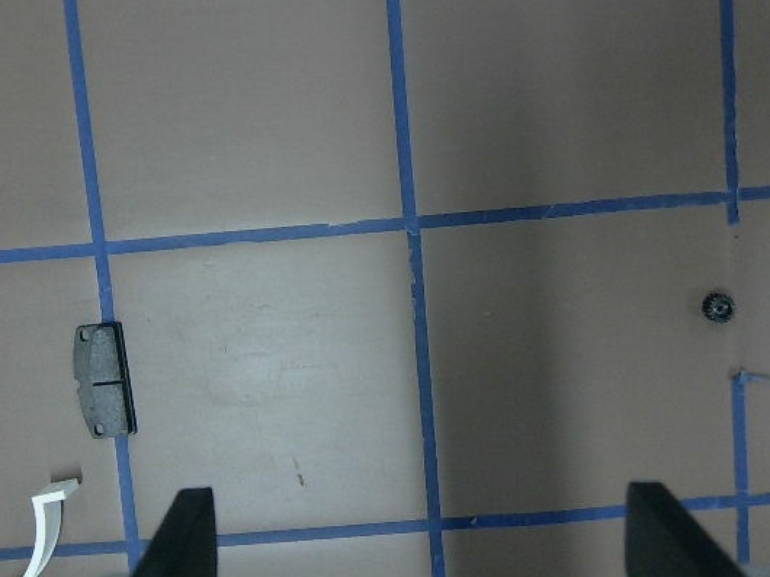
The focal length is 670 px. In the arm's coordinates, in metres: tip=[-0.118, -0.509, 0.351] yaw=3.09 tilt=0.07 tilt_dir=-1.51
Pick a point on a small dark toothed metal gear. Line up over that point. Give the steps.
Small dark toothed metal gear: pixel (716, 304)
Where the gripper would land: (388, 312)
Error right in the picture ≈ 0.248 m
Error up in the picture ≈ 0.002 m
Picture right, in the arm's axes = (cos(yaw), sin(yaw)) = (cos(3.09), sin(3.09)) = (-0.999, 0.052)
Picture up, in the arm's axes = (-sin(yaw), cos(yaw)) = (-0.052, -0.999)
Move = error right * picture right + error up * picture up = 0.248 * (-0.999, 0.052) + 0.002 * (-0.052, -0.999) = (-0.248, 0.011) m
New position = tip + move = (-0.118, -0.509) + (-0.248, 0.011) = (-0.366, -0.498) m
Distance to move = sqrt((-0.248)^2 + 0.011^2) = 0.248 m
Already lined up (within 0.02 m)? 0.248 >= 0.02, so no
